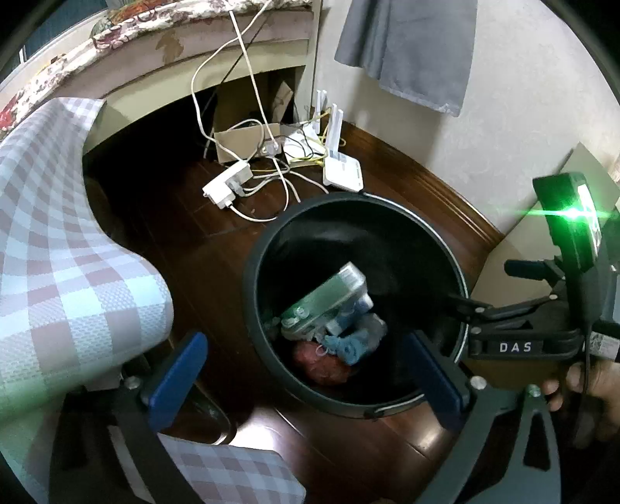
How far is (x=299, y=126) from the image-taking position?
729 mm

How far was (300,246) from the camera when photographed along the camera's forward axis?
310 millimetres

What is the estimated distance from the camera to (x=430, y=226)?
25.7 cm

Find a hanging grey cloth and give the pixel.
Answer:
(407, 50)

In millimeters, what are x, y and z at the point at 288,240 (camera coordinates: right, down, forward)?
(-17, -28, 277)

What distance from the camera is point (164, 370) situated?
0.07m

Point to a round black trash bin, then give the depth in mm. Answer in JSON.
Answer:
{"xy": [271, 248], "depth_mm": 246}

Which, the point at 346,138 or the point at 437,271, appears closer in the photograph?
the point at 437,271

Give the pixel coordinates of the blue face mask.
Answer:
(348, 347)

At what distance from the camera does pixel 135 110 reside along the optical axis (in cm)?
34.2

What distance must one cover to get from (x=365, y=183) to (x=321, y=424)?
613mm

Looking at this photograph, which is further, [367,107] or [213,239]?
[367,107]

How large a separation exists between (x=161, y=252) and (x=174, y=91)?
394 millimetres

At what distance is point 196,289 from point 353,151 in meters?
0.63

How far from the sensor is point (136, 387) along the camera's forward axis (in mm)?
61

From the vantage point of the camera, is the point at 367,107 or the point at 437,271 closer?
the point at 437,271

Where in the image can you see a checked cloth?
(58,271)

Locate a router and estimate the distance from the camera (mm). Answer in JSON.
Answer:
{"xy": [343, 174], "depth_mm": 600}

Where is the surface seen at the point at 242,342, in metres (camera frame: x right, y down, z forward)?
(-0.113, 0.146, 0.417)

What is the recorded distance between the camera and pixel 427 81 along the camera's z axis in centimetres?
28.4

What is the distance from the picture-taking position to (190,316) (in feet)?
1.41
